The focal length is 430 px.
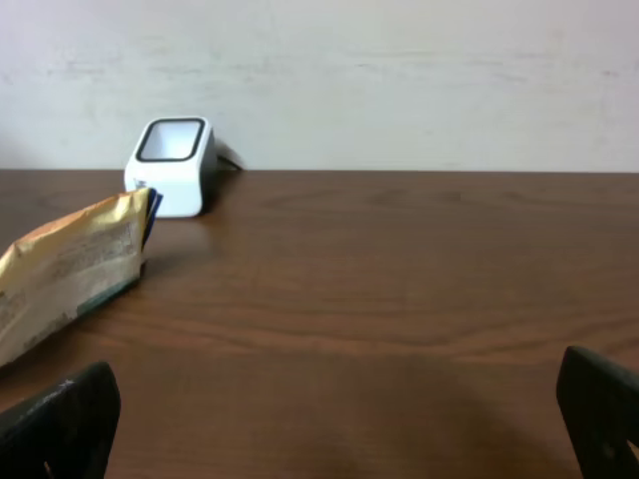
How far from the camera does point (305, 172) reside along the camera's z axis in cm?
61.0

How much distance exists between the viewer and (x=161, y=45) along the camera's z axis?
549 mm

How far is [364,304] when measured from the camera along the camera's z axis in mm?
365

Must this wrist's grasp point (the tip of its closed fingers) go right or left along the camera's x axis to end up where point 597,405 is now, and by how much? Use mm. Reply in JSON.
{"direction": "right", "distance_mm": 51}

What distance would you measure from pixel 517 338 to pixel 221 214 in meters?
0.342

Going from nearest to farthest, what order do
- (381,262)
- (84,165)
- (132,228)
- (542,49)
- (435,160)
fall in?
(132,228), (381,262), (542,49), (435,160), (84,165)

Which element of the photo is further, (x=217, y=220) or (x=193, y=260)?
(x=217, y=220)

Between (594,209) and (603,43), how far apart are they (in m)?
0.196

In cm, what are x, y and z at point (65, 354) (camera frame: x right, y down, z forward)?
(-19.3, 8.8, 33.2)

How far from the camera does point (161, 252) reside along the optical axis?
0.449 meters

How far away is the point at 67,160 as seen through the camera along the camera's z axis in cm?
65.4

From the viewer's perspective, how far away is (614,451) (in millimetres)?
80

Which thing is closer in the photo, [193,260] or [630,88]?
[193,260]

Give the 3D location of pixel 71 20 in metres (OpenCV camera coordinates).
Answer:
(-0.313, -0.277, 0.546)

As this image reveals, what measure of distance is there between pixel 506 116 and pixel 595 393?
0.537 m

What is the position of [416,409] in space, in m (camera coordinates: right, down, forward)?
(0.062, 0.109, 0.275)

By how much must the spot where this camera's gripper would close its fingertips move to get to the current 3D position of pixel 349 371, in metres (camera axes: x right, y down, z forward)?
(0.019, 0.059, 0.209)

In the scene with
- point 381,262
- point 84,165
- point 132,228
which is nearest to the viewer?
point 132,228

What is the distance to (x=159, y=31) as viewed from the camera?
541 mm

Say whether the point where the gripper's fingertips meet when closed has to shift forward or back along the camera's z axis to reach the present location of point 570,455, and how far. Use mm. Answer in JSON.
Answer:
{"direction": "forward", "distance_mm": 148}

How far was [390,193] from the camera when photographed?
54.0 cm

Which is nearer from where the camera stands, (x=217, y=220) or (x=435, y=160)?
(x=217, y=220)

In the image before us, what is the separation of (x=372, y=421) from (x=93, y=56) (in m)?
0.567

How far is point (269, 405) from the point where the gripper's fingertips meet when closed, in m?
0.206

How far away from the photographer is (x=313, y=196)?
1.779 ft

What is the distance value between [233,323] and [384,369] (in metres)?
0.127

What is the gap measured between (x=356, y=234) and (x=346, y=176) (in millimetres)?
154
